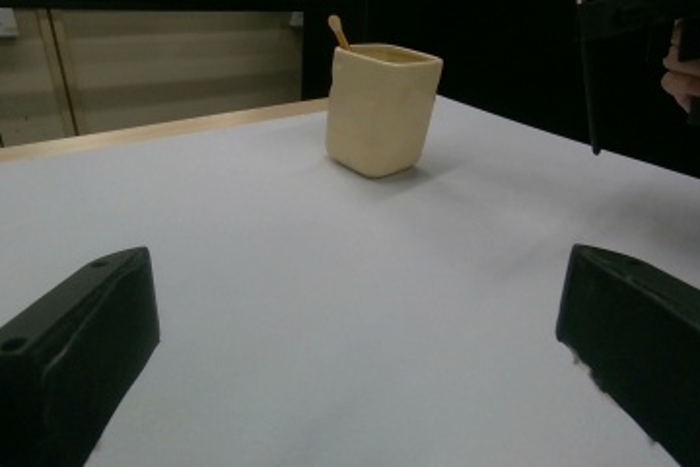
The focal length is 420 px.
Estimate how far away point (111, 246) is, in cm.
29.0
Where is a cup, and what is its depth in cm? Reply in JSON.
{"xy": [382, 109], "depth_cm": 37.4}
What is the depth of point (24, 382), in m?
0.05
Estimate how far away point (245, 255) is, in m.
0.30
